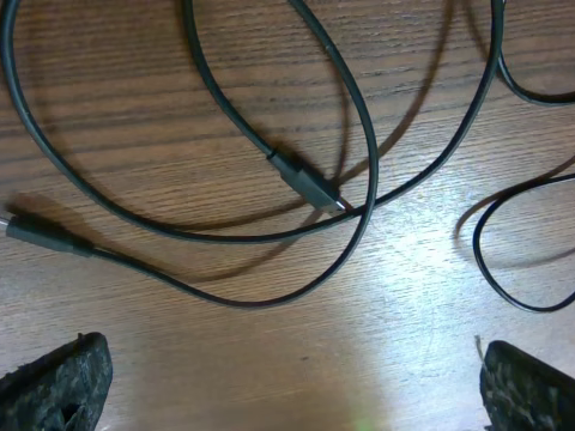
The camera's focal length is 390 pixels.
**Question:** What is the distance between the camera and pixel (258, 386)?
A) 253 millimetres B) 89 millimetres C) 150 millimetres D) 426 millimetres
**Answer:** A) 253 millimetres

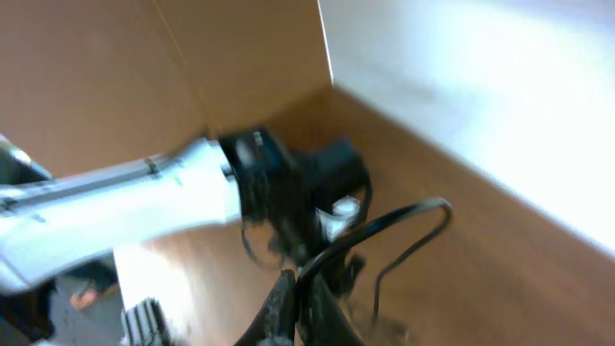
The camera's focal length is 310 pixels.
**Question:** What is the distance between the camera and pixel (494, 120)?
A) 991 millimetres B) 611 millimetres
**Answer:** B) 611 millimetres

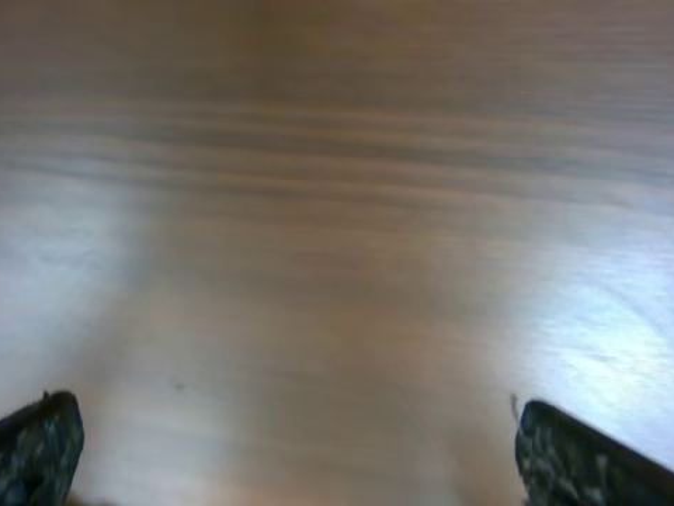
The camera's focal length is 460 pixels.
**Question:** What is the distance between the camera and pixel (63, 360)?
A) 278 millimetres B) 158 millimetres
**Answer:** A) 278 millimetres

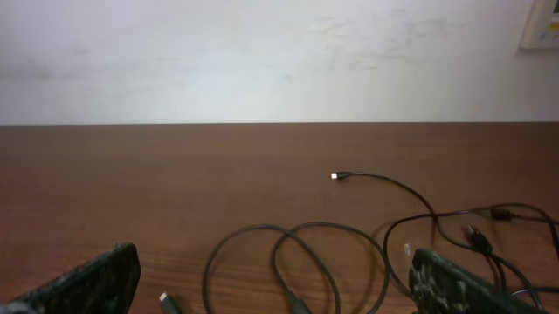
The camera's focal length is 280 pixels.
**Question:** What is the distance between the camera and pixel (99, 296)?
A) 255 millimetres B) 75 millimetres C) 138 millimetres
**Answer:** B) 75 millimetres

